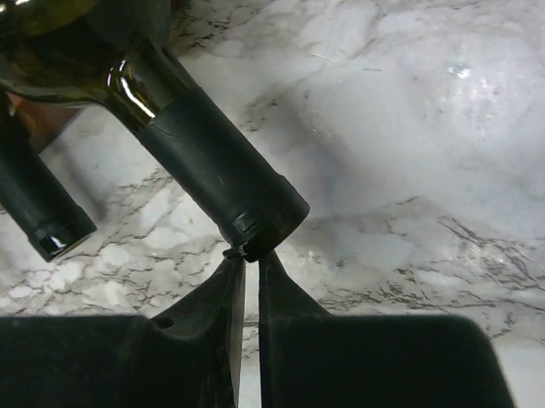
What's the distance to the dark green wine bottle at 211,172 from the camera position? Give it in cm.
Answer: 12 centimetres
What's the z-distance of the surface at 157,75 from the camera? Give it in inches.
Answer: 5 inches
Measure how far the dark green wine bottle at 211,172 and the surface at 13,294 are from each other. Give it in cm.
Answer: 23 centimetres
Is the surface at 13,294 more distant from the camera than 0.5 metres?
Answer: no
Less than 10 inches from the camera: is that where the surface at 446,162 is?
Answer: yes
